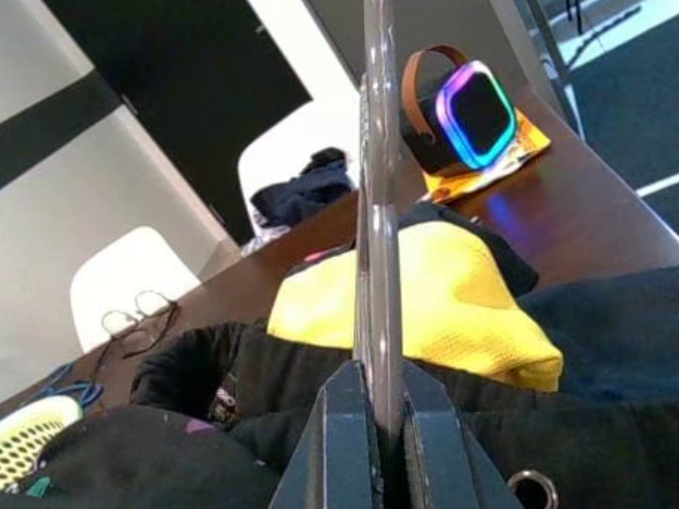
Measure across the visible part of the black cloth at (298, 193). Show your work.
Actual size ≈ 17.0 cm
Endpoints: (263, 216), (345, 164)
Apparent size = √((345 - 263)² + (216 - 164)²) = 97 px
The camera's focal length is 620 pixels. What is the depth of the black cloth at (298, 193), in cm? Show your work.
Depth = focal length · actual size / apparent size = 620 · 17.0 / 97 = 108.7 cm
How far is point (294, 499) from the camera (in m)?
0.077
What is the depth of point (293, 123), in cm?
123.0
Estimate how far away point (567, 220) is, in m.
0.427
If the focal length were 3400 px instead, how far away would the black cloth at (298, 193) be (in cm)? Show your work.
Depth = focal length · actual size / apparent size = 3400 · 17.0 / 97 = 595.9 cm
